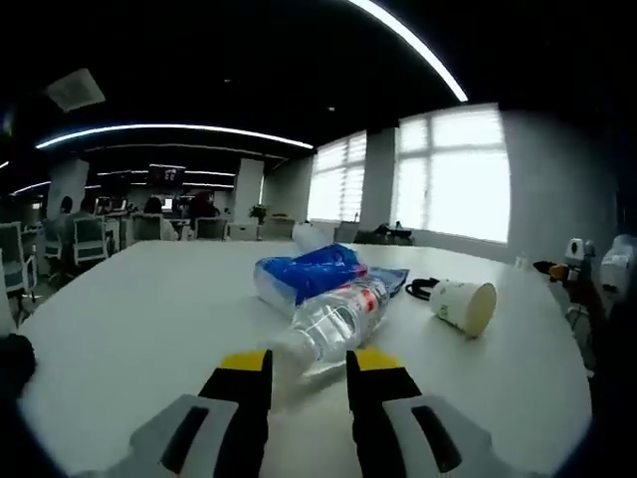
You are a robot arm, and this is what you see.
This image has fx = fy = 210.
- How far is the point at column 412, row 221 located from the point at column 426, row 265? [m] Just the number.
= 2.507
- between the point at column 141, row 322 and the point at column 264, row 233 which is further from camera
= point at column 264, row 233
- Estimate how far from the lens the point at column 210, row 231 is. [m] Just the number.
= 2.565
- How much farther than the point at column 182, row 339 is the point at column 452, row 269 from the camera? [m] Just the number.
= 0.563
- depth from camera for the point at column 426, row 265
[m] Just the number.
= 0.767
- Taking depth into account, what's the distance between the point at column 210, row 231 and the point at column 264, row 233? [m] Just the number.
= 0.810
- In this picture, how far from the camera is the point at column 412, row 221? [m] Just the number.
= 2.985
